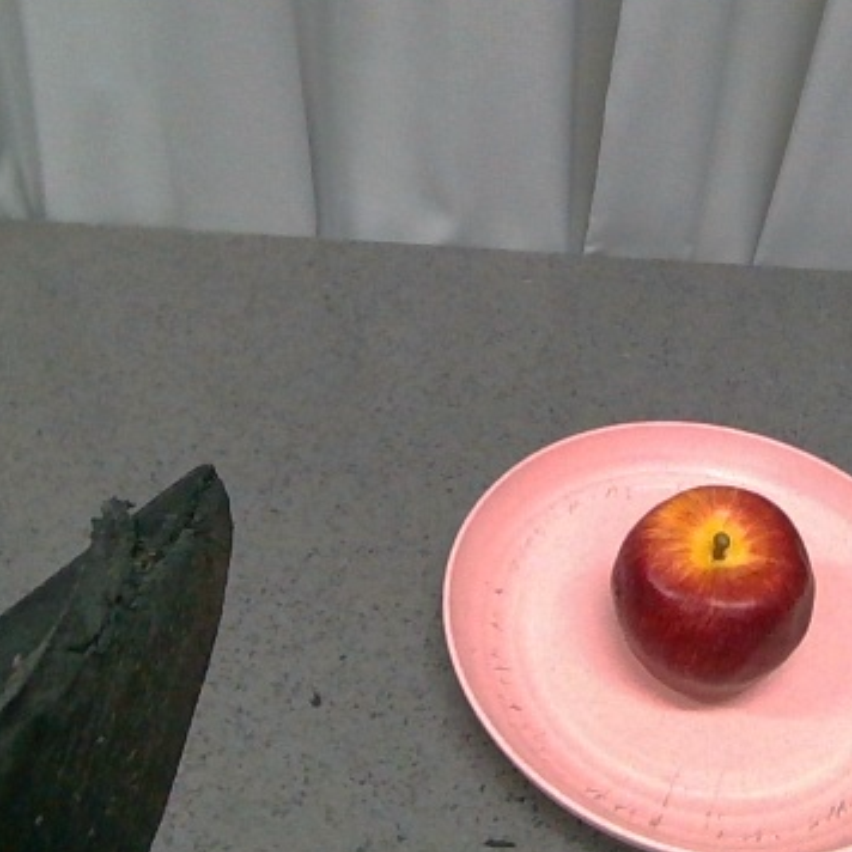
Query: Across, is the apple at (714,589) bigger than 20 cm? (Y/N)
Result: N
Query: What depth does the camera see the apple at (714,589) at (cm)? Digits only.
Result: 36.1
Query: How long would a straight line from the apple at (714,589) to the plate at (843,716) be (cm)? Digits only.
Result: 9.2
